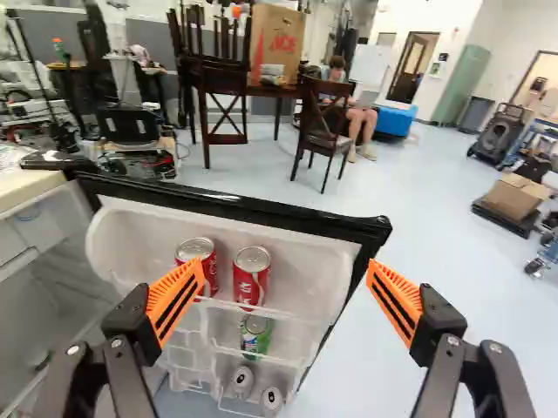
Input: Of the red can located at x=253, y=261 and the green can located at x=256, y=328, which is a longer way from the camera? Answer in a sentence.
Output: The green can is further.
Input: Which one is less deep in the scene, the fridge located at x=132, y=224 or the cardboard box located at x=514, y=196? Answer in a sentence.
Output: The fridge is the nearer one.
Input: Please give distance of the green can located at x=256, y=328 from the cardboard box located at x=514, y=196. Give it in centimeters. Tell me briefly.
Output: About 268.3 centimeters.
Input: Ignore everything else; how wide is the red can located at x=253, y=261, in centimeters? Answer in a sentence.
Output: It measures about 4.8 centimeters.
Input: wondering how long the red can located at x=253, y=261 is
Give it in centimeters. Tell me briefly.
Output: 8.8 centimeters or so.
